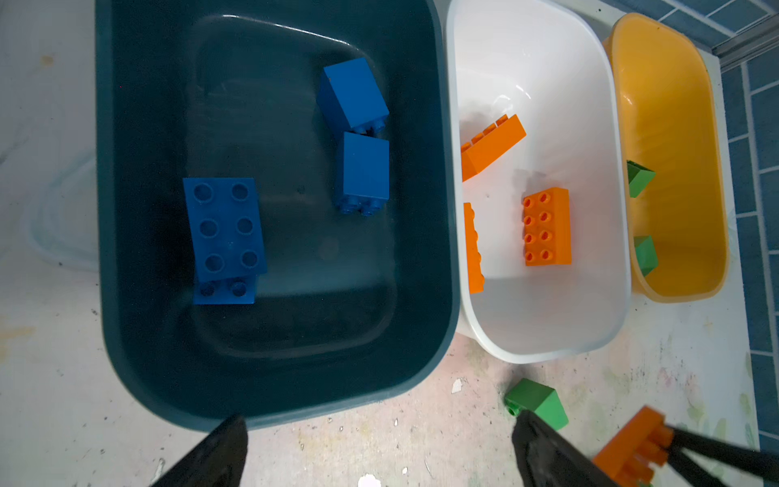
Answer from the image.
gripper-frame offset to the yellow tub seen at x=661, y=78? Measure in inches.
The fingertips will meet the yellow tub seen at x=661, y=78 after a gripper-frame move of 12.0 inches right, 4.8 inches up and 11.0 inches forward.
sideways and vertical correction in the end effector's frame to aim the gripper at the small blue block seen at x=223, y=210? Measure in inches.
It's 3.1 inches left and 1.9 inches up in the gripper's frame.
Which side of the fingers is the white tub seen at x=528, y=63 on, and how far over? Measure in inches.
About 5.3 inches right, I think.
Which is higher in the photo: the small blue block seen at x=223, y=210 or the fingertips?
The small blue block seen at x=223, y=210 is higher in the photo.
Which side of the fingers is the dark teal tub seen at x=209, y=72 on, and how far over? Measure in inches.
About 4.2 inches left, I think.
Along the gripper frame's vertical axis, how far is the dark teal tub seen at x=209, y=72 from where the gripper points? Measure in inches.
The up/down offset of the dark teal tub seen at x=209, y=72 from the tool axis, in gripper coordinates, is 4.4 inches up.
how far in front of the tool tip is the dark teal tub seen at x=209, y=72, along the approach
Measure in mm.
About 151 millimetres along the axis.
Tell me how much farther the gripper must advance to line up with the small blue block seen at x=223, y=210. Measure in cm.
7.6 centimetres forward.
